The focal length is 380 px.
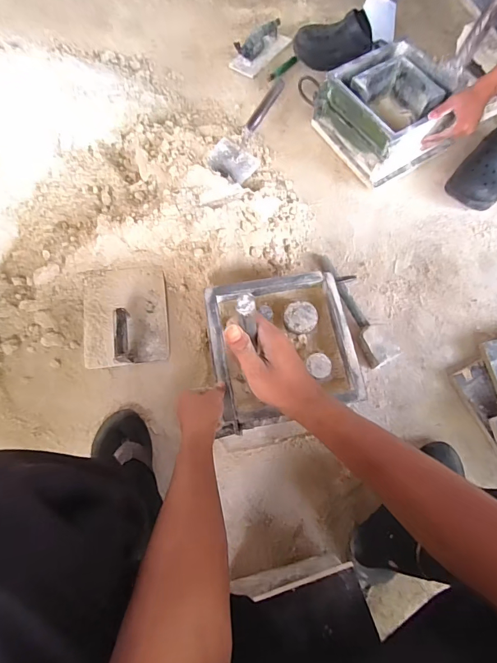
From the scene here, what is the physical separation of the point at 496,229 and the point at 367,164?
0.323 m

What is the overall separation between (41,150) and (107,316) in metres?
0.365

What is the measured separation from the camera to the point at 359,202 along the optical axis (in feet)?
2.828

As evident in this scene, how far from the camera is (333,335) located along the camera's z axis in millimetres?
677

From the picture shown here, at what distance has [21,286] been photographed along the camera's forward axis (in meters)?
0.774

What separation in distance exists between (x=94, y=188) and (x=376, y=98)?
66.0cm

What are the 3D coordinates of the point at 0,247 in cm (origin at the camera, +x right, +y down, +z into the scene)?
(-50.1, -17.0, 76.2)

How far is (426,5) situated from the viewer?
42.09 inches

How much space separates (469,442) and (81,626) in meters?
0.706

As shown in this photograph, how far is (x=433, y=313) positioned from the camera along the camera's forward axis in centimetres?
79.1

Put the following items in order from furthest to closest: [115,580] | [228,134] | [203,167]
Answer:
[228,134], [203,167], [115,580]

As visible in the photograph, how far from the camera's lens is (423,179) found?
872mm

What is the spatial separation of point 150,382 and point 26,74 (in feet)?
2.069

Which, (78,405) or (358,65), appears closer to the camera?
(78,405)

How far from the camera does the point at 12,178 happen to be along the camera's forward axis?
745 millimetres

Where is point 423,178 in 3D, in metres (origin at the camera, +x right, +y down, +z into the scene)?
(0.406, -0.355, 0.872)

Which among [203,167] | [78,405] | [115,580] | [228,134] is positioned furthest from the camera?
[228,134]

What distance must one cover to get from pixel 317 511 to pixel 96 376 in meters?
0.487

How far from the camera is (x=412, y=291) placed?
0.811m

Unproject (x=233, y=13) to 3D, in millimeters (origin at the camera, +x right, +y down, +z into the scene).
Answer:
(-42, -903, 1069)

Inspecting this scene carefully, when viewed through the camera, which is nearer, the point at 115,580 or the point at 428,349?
the point at 115,580

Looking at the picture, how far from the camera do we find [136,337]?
76.0 cm

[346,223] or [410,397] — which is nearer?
[410,397]
